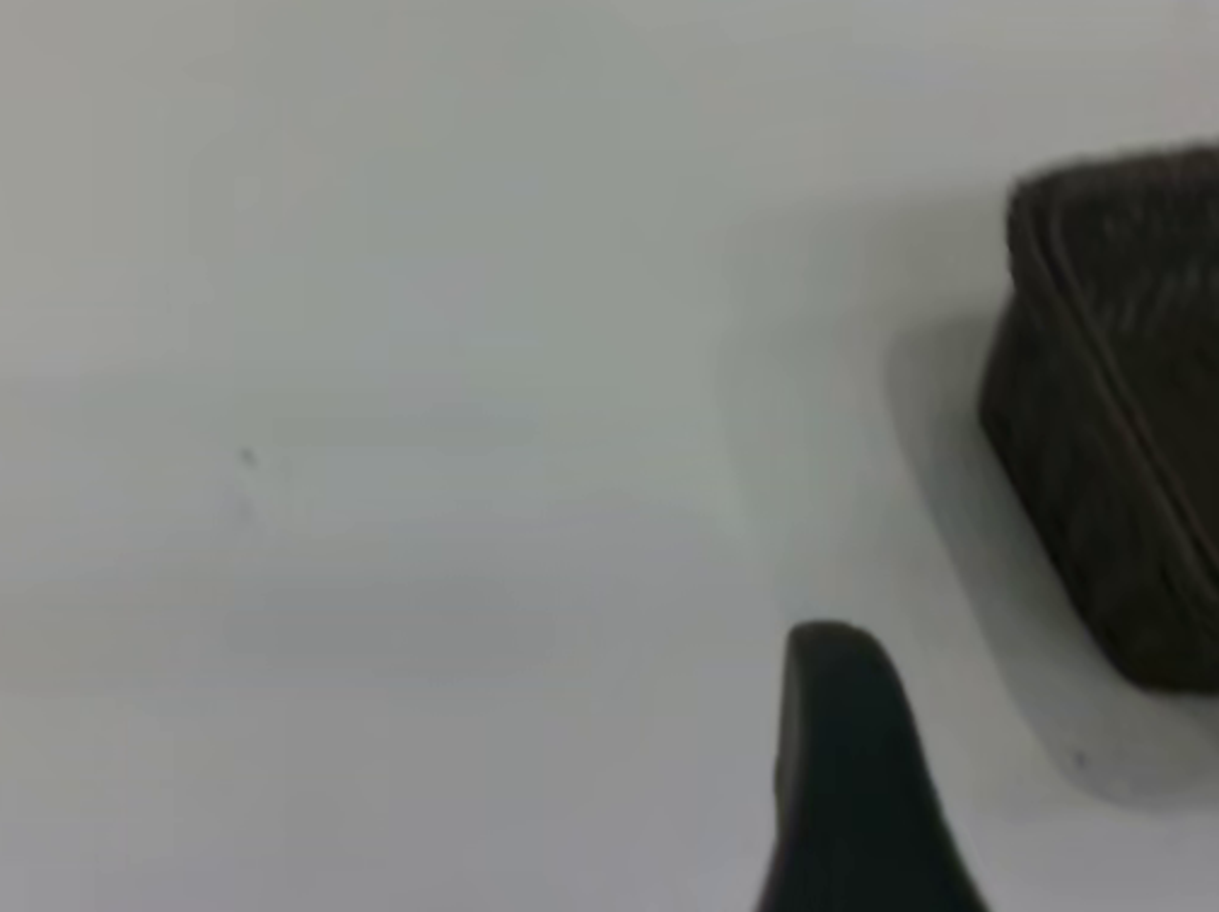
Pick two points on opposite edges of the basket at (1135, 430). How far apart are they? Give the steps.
Physical span ≈ 17.8 cm
Opposite edges: (1147, 155), (1147, 686)
Span in pixels = 686 − 155 = 531 px
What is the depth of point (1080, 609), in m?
0.513
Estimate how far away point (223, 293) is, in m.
0.552
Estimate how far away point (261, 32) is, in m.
0.631
